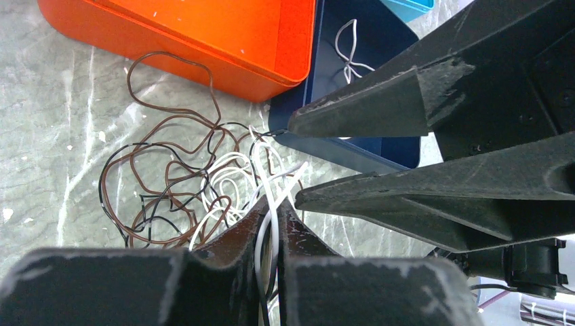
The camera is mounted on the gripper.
Question: depth of the surface at (177, 109)
Tell me briefly.
Answer: Around 9.1 inches.

Question: depth from camera for the surface at (561, 176)
Tell me briefly.
Answer: Looks like 2.9 inches.

Question: Can you tell how far the surface at (77, 84) is from the camera? Tell me briefly.
Answer: 7.6 inches from the camera.

Question: Next, the distance between the surface at (561, 176) and the surface at (355, 116). Tell me briefly.
Answer: I get 2.7 inches.

Question: camera to the surface at (163, 259) distance pls
Tell me briefly.
Answer: Roughly 1.3 inches from the viewpoint.

Question: between the surface at (314, 282) and the surface at (536, 42) which is further from camera
Tell me briefly.
Answer: the surface at (536, 42)

